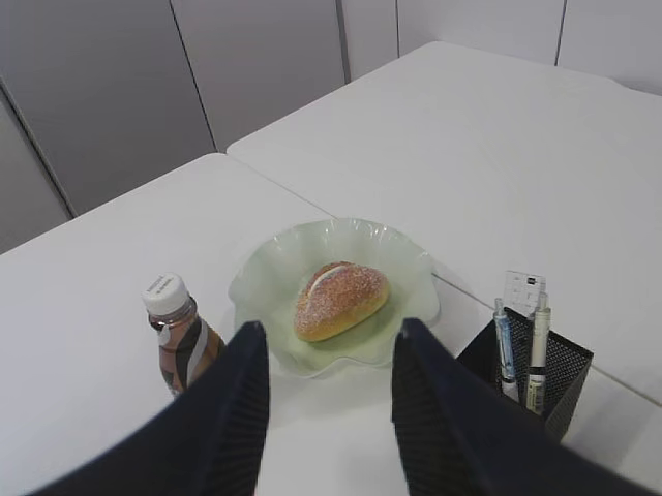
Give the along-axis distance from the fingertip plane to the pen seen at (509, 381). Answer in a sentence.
The pen seen at (509, 381) lies ahead of the gripper tips, along the gripper axis, by 0.206 m.
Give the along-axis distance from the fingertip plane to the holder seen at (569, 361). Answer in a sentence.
The holder lies ahead of the gripper tips, along the gripper axis, by 0.206 m.
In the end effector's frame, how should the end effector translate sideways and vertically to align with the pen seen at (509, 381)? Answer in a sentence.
It's 0.143 m to the right and 0.199 m down in the gripper's frame.
